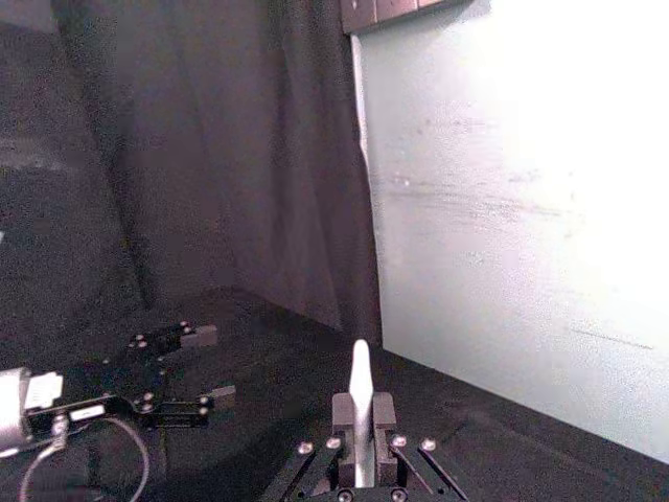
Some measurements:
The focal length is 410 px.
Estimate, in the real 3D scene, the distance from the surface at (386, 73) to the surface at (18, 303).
~76.6 centimetres
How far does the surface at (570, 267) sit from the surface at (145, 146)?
~73.9 centimetres
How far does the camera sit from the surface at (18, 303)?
~66.5 centimetres
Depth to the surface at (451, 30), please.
~68.7 centimetres
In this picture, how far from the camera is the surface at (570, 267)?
~65.4 centimetres
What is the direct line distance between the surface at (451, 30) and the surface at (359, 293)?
~54.4 centimetres
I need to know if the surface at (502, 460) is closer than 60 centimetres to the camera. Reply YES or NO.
YES
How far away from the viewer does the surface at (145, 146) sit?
~71.7 centimetres
